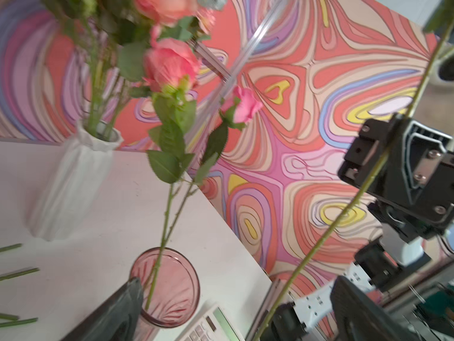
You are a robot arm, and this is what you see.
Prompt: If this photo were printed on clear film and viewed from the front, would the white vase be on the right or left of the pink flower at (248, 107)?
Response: left

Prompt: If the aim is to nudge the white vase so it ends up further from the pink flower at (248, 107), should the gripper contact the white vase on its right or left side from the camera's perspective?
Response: right

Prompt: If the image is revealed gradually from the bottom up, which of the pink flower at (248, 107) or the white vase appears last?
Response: the pink flower

